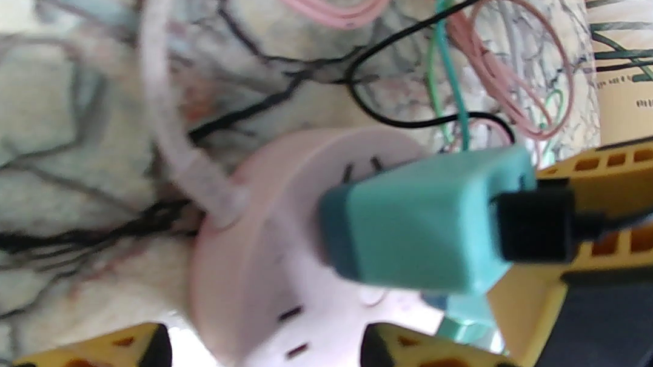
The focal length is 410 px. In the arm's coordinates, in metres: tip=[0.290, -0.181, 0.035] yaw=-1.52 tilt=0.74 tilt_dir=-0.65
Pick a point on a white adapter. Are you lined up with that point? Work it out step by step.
White adapter: pixel (274, 314)
Going straight down, the gripper lands at: (241, 325)
Gap right in the image: about 0.010 m
Gap up in the image: about 0.002 m
Image right, in the arm's axes = (cos(yaw), sin(yaw)) = (cos(-1.52), sin(-1.52)) = (0.051, -0.999)
Image up, in the arm's axes = (-sin(yaw), cos(yaw)) = (0.999, 0.051)
Move = gap right * image right + gap up * image up = 0.010 * (0.051, -0.999) + 0.002 * (0.999, 0.051) = (0.003, -0.010) m
New position = tip + move = (0.290, -0.181) + (0.003, -0.010) = (0.293, -0.191) m
Distance to move = sqrt(0.003^2 + (-0.010)^2) = 0.010 m
Lined up (within 0.02 m)? 0.010 < 0.02, so yes
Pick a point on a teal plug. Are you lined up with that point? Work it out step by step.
Teal plug: pixel (417, 226)
Going straight down, the gripper lands at: (241, 325)
Gap right in the image: about 0.019 m
Gap up in the image: about 0.028 m
Image right, in the arm's axes = (cos(yaw), sin(yaw)) = (cos(-1.52), sin(-1.52)) = (0.051, -0.999)
Image up, in the arm's axes = (-sin(yaw), cos(yaw)) = (0.999, 0.051)
Move = gap right * image right + gap up * image up = 0.019 * (0.051, -0.999) + 0.028 * (0.999, 0.051) = (0.029, -0.018) m
New position = tip + move = (0.290, -0.181) + (0.029, -0.018) = (0.319, -0.199) m
Distance to move = sqrt(0.029^2 + (-0.018)^2) = 0.034 m
Lined up (within 0.02 m)? 0.034 >= 0.02, so no
